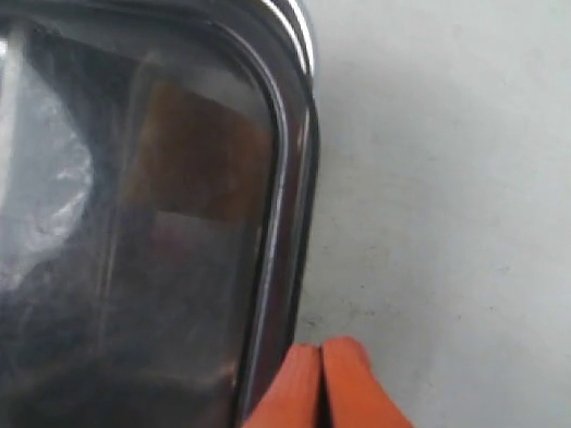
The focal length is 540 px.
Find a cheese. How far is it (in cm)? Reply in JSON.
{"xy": [196, 147], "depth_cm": 19.0}
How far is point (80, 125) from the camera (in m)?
0.191
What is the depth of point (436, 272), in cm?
19.0
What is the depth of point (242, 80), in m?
0.189
